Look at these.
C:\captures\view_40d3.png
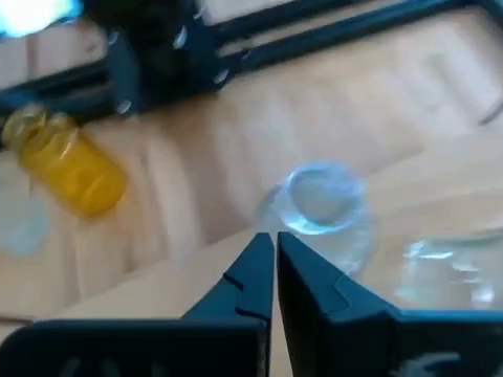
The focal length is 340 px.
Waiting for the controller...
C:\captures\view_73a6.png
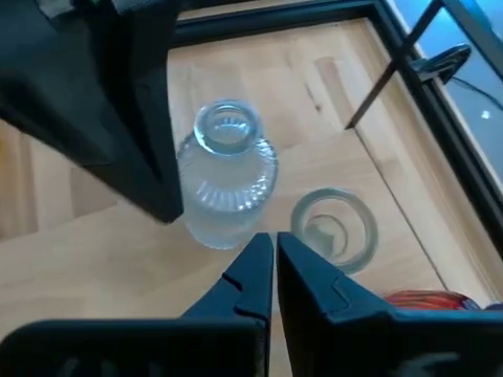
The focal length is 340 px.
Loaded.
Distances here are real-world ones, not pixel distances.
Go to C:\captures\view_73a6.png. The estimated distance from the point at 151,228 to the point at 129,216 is 20 mm.
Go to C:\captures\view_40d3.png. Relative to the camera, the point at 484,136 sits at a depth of 281 mm.
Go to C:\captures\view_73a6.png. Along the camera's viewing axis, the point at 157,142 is 117 mm out.
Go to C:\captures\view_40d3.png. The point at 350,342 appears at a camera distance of 49 mm.
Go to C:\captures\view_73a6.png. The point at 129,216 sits 261 mm from the camera.
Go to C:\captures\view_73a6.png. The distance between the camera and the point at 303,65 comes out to 393 mm.
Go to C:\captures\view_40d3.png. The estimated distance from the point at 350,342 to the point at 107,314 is 237 mm.
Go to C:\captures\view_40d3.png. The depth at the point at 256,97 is 371 mm.
